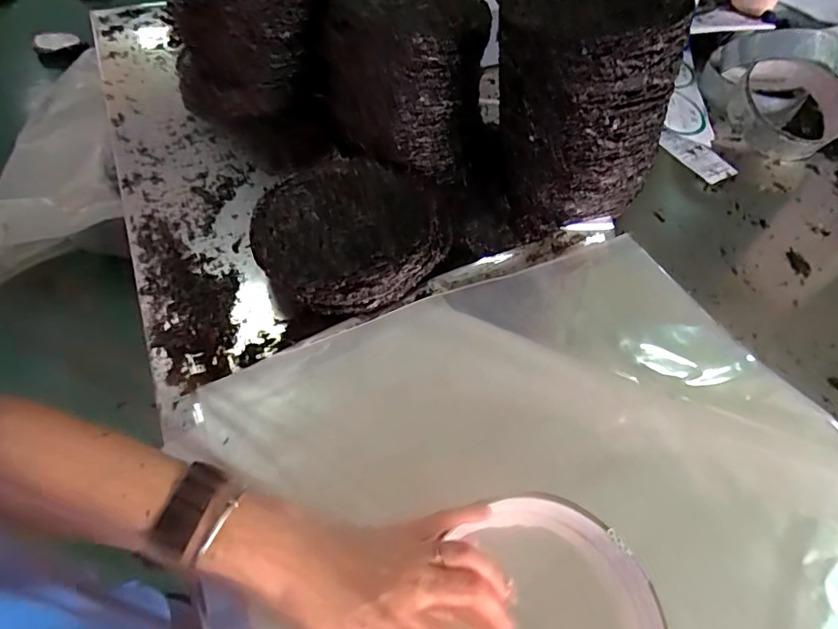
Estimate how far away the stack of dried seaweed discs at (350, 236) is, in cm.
59.6
